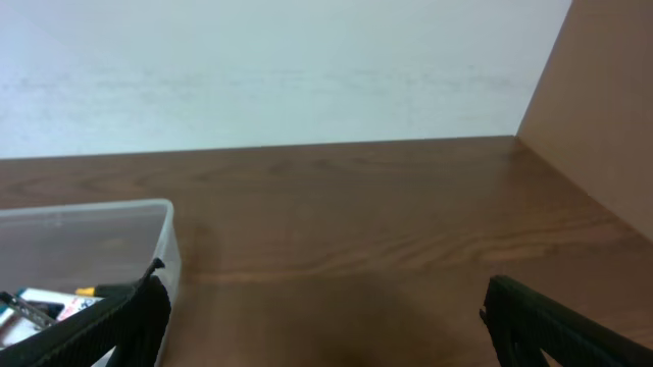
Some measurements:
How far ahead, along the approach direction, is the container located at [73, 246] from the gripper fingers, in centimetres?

About 25.8 centimetres

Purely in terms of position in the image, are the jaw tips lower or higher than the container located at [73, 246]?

Lower

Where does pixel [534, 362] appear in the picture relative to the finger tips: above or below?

Below

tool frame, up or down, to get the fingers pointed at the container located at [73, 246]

Down

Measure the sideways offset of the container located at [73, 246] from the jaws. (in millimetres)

Left 307 millimetres

